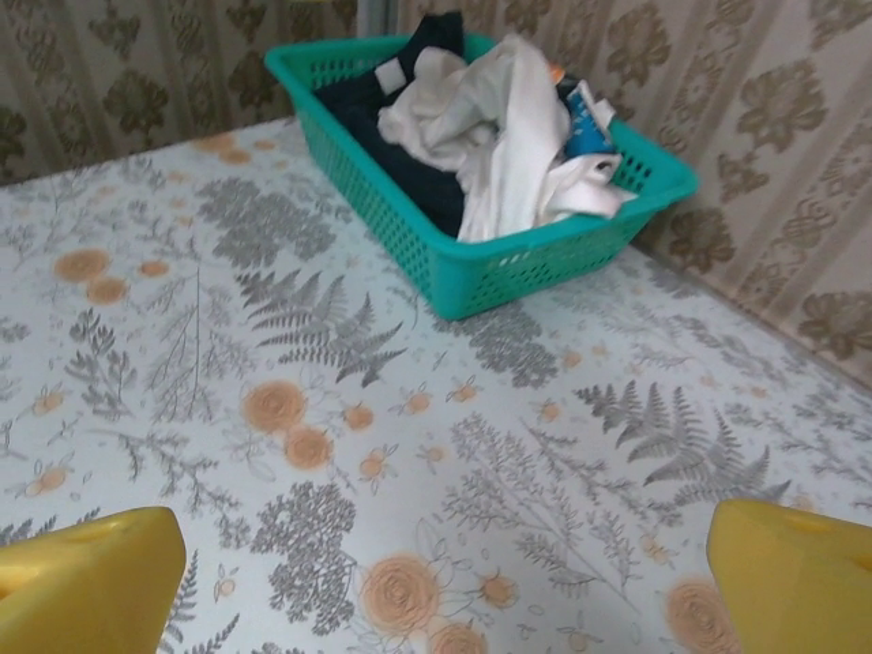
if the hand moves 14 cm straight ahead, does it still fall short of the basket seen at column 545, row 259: yep
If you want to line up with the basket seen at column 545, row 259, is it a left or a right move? I'd say right.
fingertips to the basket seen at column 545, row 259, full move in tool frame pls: Move the gripper 8.2 cm to the right, 5.4 cm down and 32.2 cm forward.
